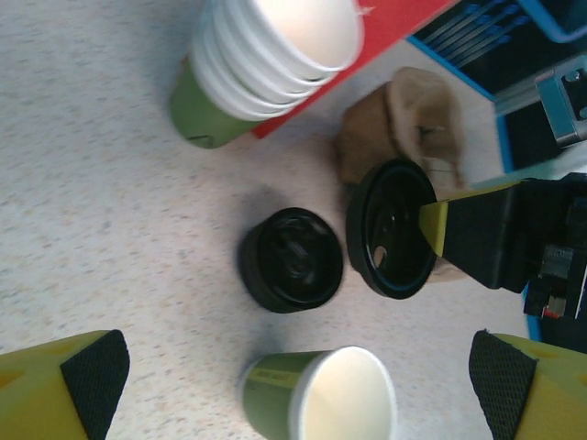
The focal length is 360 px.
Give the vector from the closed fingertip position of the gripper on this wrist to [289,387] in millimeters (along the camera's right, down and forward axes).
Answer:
(-4, 79, 147)

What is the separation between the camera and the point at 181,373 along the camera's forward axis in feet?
0.931

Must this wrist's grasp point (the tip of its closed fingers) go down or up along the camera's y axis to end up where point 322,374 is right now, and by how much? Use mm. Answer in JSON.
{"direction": "down", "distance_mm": 75}

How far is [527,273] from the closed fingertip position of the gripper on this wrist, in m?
0.162

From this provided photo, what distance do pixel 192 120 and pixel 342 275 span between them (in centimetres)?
18.5

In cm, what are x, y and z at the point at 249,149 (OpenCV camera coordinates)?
(-4.5, -7.2, 37.1)

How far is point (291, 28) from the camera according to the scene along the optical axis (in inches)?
8.29

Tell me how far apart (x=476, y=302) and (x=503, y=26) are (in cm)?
49.1

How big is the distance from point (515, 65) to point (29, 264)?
2.843 ft

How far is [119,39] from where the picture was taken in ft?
1.031

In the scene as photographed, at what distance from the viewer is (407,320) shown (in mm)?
457

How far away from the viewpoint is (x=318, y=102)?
0.449 metres

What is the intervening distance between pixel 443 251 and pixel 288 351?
7.53 inches

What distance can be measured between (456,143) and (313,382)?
290mm

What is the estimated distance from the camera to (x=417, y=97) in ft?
1.248

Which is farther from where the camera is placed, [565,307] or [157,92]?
[157,92]

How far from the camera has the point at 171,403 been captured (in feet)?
0.901

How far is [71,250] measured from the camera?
25.8 centimetres

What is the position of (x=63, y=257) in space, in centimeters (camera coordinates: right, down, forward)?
(-16.5, 2.7, 25.5)

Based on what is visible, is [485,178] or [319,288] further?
[485,178]

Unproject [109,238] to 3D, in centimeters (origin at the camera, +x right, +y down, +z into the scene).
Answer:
(-14.2, 1.5, 27.5)

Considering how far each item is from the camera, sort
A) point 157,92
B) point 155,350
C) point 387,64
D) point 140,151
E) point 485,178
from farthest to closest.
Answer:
point 485,178
point 387,64
point 157,92
point 140,151
point 155,350

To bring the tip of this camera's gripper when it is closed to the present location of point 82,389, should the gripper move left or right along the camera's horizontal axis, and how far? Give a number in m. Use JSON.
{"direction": "left", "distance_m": 0.046}

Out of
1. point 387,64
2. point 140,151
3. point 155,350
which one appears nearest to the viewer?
point 155,350

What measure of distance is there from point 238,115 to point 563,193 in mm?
199

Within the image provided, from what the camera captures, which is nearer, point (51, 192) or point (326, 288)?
point (51, 192)

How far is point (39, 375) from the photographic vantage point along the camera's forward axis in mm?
67
